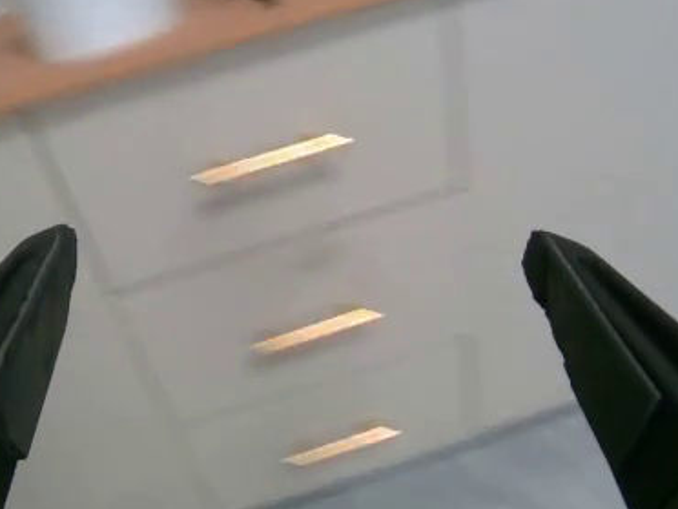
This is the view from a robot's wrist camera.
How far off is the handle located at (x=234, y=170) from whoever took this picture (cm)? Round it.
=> 57 centimeters
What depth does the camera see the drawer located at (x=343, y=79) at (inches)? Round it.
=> 21 inches
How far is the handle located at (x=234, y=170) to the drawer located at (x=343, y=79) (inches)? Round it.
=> 5 inches
